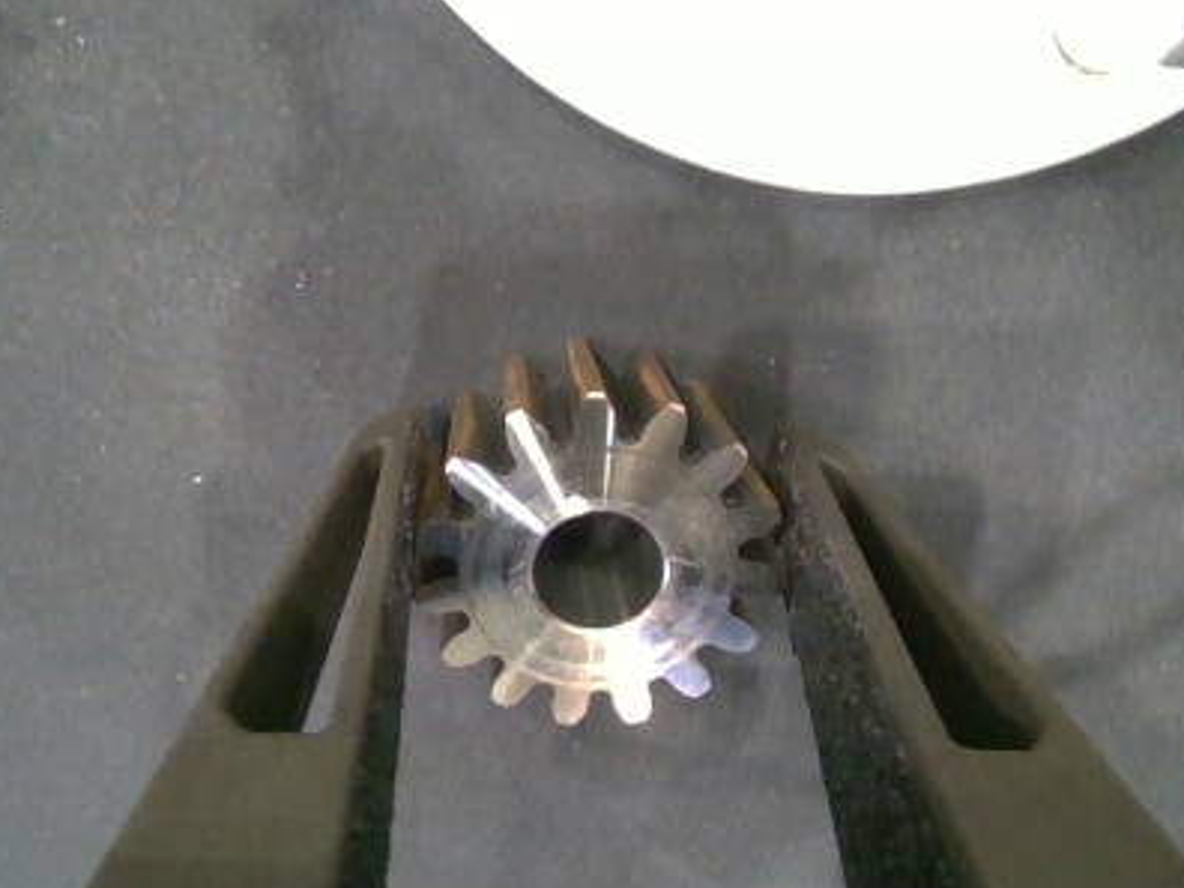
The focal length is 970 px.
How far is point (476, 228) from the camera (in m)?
0.116
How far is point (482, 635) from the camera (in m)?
0.119
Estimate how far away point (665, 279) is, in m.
0.119
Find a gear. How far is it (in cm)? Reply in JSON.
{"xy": [587, 530], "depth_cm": 12.2}
